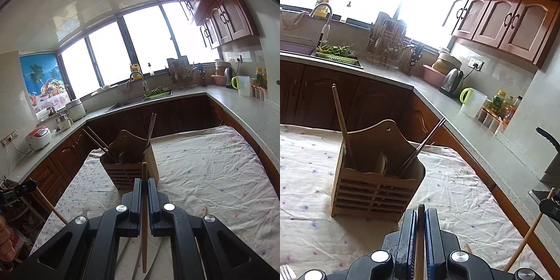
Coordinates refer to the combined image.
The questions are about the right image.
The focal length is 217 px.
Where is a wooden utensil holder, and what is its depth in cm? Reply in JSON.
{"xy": [376, 192], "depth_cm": 37.2}
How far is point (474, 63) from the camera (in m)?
1.700
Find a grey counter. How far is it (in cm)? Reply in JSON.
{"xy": [498, 154], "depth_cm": 91.5}
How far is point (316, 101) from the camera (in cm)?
122.4
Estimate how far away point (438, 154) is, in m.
0.776
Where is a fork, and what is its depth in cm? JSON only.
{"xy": [285, 275], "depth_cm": 23.5}
